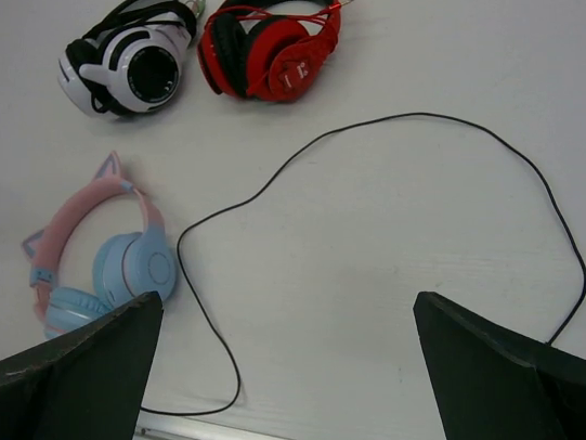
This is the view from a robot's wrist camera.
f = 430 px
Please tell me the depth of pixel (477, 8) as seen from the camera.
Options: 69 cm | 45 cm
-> 45 cm
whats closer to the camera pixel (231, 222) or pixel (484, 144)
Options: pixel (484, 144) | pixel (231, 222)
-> pixel (484, 144)
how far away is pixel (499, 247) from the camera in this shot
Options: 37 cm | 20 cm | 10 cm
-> 37 cm
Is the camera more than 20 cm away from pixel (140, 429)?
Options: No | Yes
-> Yes
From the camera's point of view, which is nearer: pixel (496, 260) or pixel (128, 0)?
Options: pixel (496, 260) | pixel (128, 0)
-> pixel (496, 260)
